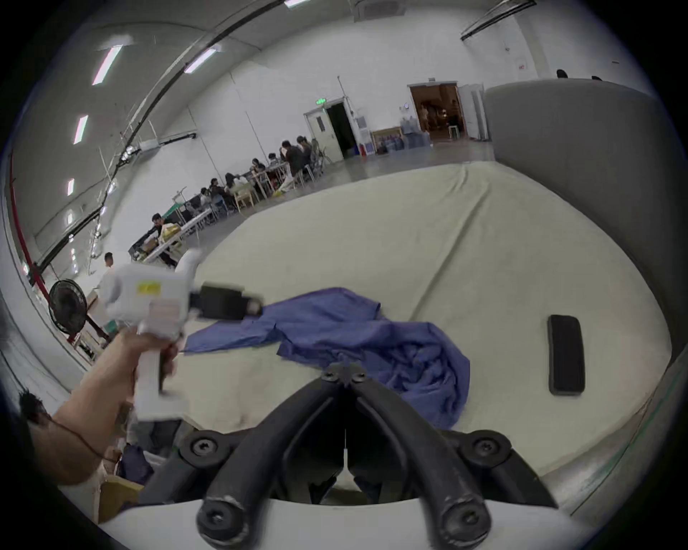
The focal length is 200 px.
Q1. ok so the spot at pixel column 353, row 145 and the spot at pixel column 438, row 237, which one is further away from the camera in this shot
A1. the spot at pixel column 353, row 145

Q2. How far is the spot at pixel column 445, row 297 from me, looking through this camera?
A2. 14.8 inches

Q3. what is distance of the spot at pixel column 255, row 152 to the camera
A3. 225.5 inches

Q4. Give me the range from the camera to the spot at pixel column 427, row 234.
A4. 21.7 inches

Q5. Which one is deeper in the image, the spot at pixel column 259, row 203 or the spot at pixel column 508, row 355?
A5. the spot at pixel column 259, row 203

